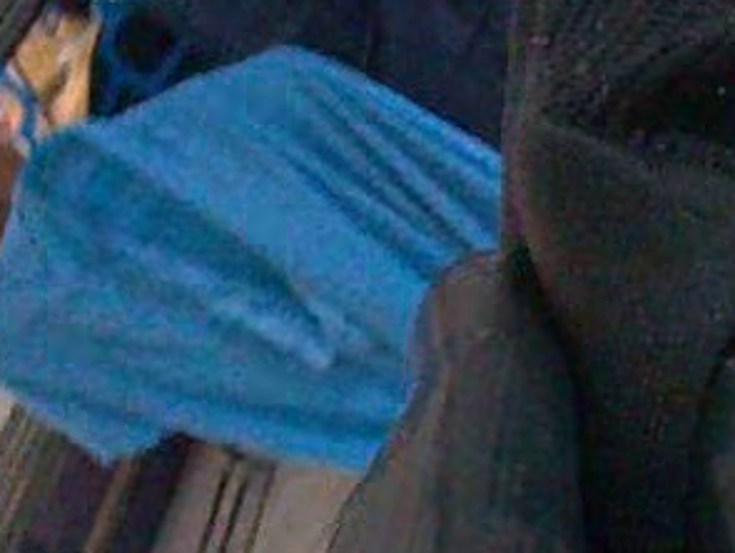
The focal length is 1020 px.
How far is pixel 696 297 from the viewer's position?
64mm

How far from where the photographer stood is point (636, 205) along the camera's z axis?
6.4 centimetres

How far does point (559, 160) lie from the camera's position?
66mm

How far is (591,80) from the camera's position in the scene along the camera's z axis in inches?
2.62

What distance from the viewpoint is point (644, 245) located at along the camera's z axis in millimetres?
64

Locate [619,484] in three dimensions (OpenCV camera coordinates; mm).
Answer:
(17, 14, 66)

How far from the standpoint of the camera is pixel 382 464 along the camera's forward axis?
67 mm

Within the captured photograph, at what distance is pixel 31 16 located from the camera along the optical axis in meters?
0.854

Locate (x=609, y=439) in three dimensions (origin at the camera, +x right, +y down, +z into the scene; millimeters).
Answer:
(16, 11, 66)

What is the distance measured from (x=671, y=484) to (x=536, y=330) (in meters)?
0.014

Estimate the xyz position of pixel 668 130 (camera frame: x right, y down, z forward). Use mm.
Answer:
(21, -10, 67)

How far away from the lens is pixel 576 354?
0.222ft

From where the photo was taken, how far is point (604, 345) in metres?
0.066
